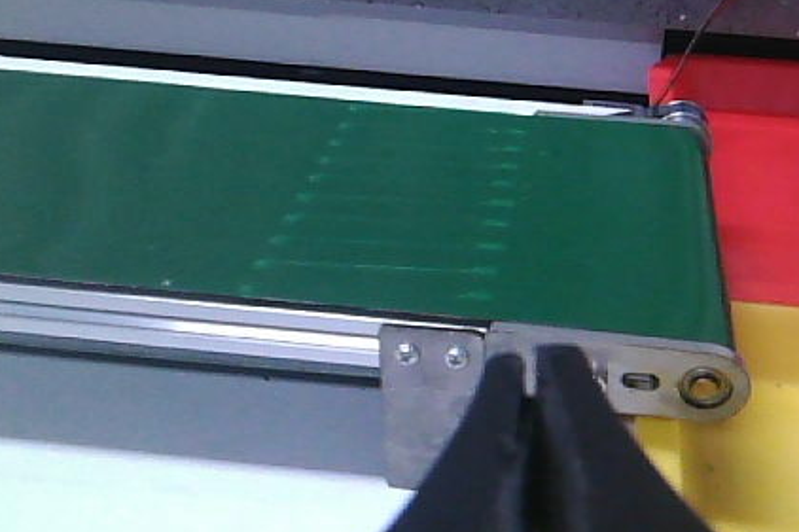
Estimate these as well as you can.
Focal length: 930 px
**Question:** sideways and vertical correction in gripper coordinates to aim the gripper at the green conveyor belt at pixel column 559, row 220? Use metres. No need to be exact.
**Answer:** 0.01 to the right / 0.07 down

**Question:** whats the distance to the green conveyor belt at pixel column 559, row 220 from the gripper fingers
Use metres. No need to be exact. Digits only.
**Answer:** 0.23

